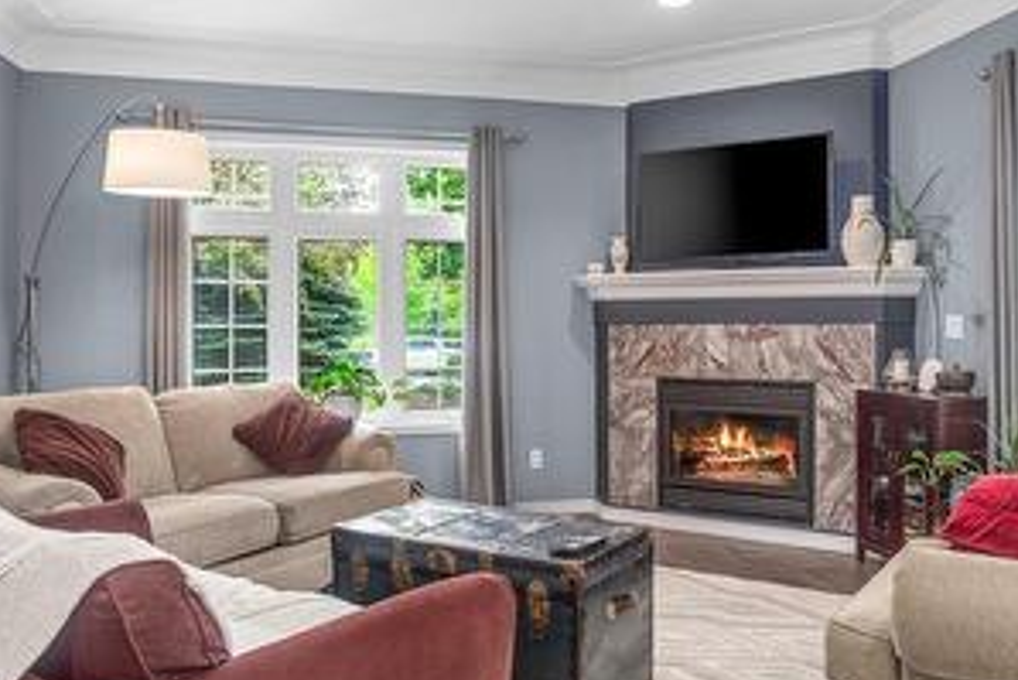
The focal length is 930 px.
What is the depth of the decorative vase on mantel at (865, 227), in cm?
454.3
